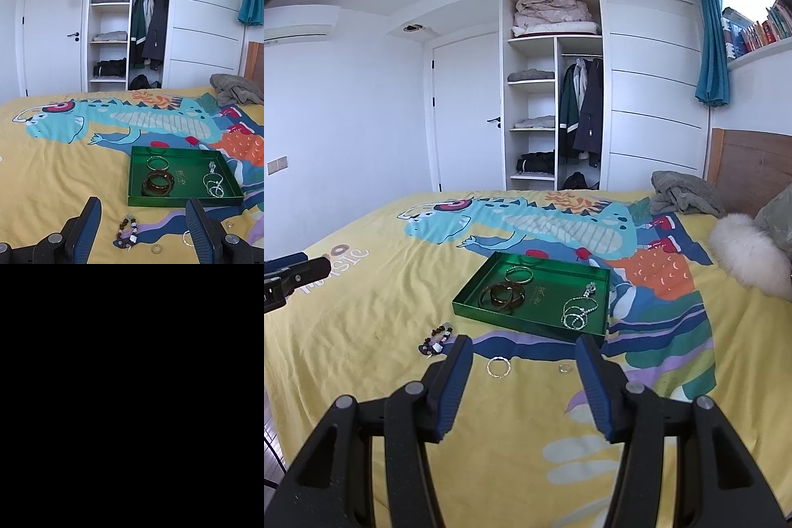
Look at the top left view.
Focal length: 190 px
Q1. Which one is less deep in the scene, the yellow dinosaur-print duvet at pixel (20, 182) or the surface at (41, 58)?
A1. The yellow dinosaur-print duvet at pixel (20, 182)

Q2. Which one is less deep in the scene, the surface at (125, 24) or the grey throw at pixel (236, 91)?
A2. The grey throw at pixel (236, 91)

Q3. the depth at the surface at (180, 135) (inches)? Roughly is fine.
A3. 29 in

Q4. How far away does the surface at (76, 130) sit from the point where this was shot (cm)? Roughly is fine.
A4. 76 cm

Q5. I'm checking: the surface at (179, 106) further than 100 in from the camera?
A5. Nope

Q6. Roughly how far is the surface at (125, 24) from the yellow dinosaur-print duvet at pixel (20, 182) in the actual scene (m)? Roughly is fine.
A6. 2.03 m

